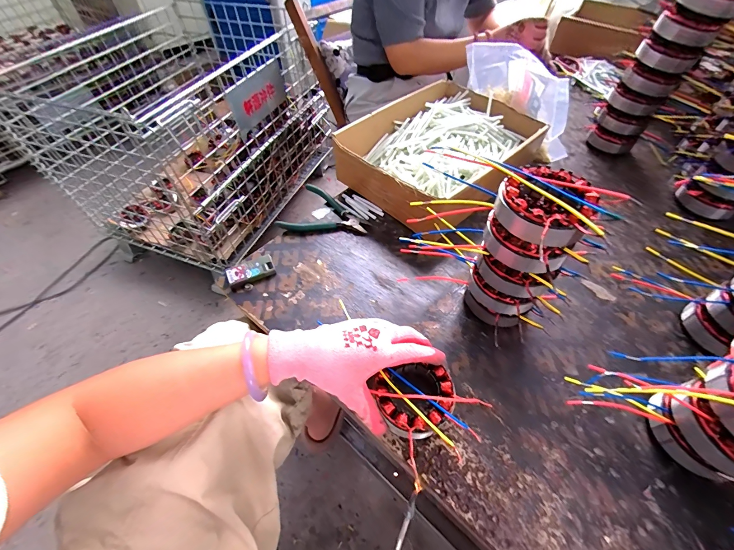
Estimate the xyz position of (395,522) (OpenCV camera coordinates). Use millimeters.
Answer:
(65, 569, 748)

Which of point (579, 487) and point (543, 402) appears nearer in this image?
point (579, 487)

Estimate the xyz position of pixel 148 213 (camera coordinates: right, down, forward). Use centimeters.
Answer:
(-75.6, -21.1, 112.6)

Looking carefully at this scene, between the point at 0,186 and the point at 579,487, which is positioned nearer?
the point at 579,487

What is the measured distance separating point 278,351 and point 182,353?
103 mm

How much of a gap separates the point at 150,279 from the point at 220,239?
401 mm

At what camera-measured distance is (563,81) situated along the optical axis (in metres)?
0.501

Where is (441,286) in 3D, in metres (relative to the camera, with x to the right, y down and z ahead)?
(0.108, 0.017, 0.473)

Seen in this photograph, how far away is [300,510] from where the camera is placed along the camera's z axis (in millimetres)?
761

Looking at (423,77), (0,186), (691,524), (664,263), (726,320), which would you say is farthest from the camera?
(0,186)

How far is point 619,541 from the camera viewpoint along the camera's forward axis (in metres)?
0.299

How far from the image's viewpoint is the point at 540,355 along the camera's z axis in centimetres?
40.9

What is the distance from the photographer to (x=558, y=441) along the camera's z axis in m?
0.351

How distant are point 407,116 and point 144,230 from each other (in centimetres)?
99.9

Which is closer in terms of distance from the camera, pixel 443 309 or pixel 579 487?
pixel 579 487

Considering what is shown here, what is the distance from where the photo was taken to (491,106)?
24.41 inches

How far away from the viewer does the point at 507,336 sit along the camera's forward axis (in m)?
0.429

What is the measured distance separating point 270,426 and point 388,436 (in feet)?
0.454

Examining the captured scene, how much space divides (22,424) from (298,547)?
702mm

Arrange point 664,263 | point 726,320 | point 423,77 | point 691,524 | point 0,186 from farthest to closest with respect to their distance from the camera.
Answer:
point 0,186
point 423,77
point 664,263
point 726,320
point 691,524

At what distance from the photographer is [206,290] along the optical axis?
3.778 ft

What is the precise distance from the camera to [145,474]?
0.306 meters

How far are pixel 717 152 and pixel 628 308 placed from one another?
0.314 m
